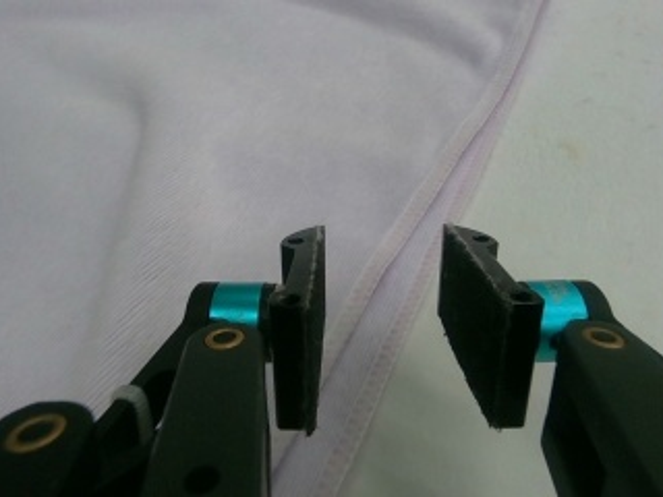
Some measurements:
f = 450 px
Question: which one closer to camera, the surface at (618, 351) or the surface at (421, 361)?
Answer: the surface at (618, 351)

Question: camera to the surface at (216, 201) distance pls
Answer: around 17.0 cm

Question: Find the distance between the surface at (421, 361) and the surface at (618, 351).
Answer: around 6.9 cm

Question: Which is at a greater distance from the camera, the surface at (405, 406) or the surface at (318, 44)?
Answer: the surface at (318, 44)

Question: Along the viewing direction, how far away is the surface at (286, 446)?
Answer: around 11.9 cm

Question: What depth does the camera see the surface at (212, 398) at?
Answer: around 5.6 cm

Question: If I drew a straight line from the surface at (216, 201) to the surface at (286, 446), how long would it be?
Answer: around 9.2 cm

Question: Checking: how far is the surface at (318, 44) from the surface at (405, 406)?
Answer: around 18.1 cm

